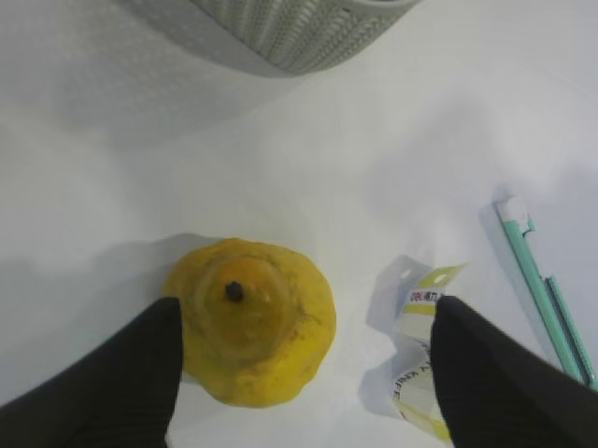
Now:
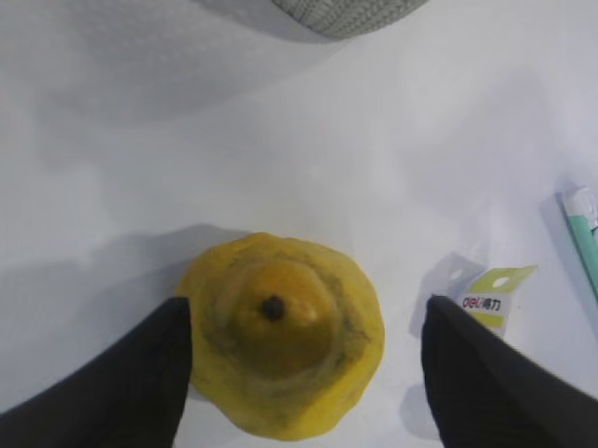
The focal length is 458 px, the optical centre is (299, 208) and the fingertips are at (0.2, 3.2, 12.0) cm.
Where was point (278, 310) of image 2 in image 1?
[238, 293]
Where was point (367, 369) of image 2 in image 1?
[319, 346]
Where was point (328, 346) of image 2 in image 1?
[279, 323]
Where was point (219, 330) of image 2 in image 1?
[195, 314]
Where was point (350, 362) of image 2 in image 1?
[302, 339]
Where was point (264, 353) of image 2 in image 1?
[230, 328]
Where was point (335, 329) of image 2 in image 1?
[285, 309]
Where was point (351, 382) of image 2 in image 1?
[305, 356]
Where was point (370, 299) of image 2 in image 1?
[322, 290]
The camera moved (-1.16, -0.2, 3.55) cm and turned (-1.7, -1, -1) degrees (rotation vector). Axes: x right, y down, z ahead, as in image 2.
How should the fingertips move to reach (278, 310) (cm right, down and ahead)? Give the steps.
In image 1: (238, 293)
Lens distortion: small
Corrected for the turn = (238, 293) rotated by (1.7, 1, 1) degrees = (245, 278)
Parallax in x = 245 - 278 = -33 px
Pixels from centre = 245 - 299 = -54 px
Depth = (focal length · move right - pixels from centre · move ahead) / parallax = (458 · (-1.16) - (-54) · 3.55) / (-33) = (-531.28 - (-191.7)) / (-33) = -339.58 / (-33) = 10.3 cm
Right of the camera = (x - centre x) · depth / focal length = (278 - 299) · 10.3 / 458 = -0.5 cm
Down from the camera = (y - centre y) · depth / focal length = (310 - 208) · 10.3 / 458 = 2.3 cm
From the fingertips = (right, down, depth) - fingertips = (-0.5, 2.3, 10.3) - (0.2, 3.2, 12.0) = (-0.7, -0.9, -1.7) cm
Between the fingers? maybe
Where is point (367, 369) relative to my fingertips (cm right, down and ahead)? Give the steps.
In image 1: (319, 346)
Lens distortion: small
Corrected for the turn = (319, 346) rotated by (1.7, 1, 1) degrees = (325, 332)
Parallax in x = 325 - 367 = -42 px
Pixels from centre = 325 - 299 = 26 px
Depth = (focal length · move right - pixels from centre · move ahead) / parallax = (458 · (-1.16) - 26 · 3.55) / (-42) = (-531.28 - 92.3) / (-42) = -623.58 / (-42) = 14.8 cm
Right of the camera = (x - centre x) · depth / focal length = (367 - 299) · 14.8 / 458 = 2.2 cm
Down from the camera = (y - centre y) · depth / focal length = (369 - 208) · 14.8 / 458 = 5.2 cm
From the fingertips = (right, down, depth) - fingertips = (2.2, 5.2, 14.8) - (0.2, 3.2, 12.0) = (2.0, 2.0, 2.8) cm
Between the fingers? no
